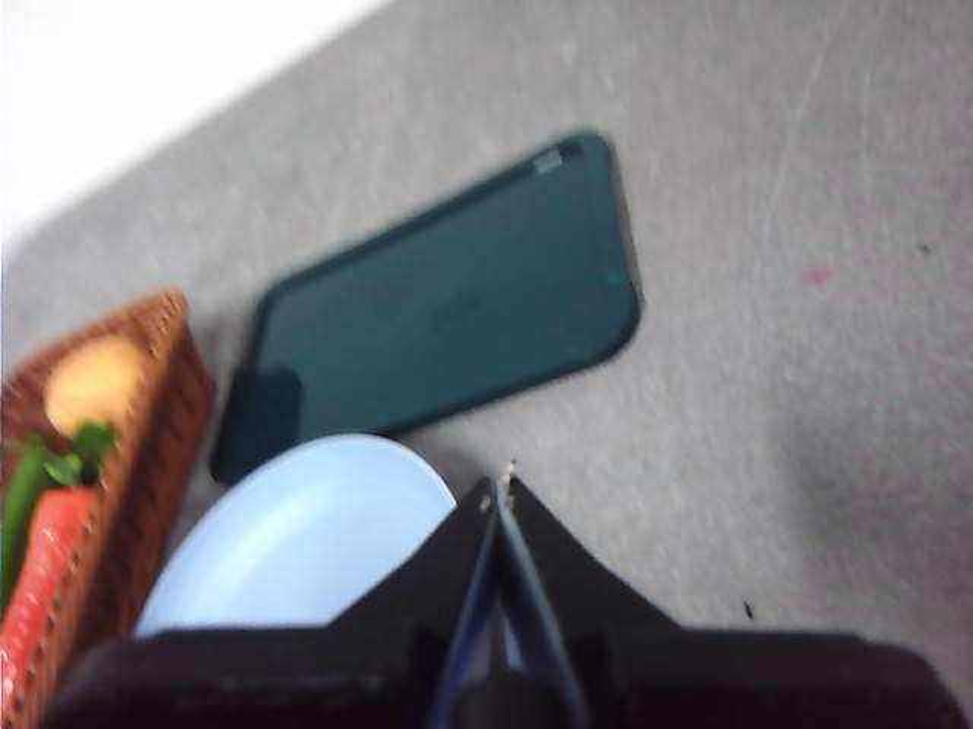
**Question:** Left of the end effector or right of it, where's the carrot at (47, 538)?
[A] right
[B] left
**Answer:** [B] left

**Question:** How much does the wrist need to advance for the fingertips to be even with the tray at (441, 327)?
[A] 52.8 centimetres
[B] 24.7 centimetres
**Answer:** [B] 24.7 centimetres

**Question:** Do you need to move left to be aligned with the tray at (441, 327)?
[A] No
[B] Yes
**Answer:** [B] Yes

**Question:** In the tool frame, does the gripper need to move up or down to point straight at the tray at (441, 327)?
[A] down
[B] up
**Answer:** [A] down

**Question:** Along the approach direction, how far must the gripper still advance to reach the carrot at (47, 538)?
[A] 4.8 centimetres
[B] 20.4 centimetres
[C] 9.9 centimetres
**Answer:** [B] 20.4 centimetres

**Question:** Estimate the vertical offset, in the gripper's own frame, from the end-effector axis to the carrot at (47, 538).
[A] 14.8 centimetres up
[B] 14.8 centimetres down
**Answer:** [B] 14.8 centimetres down

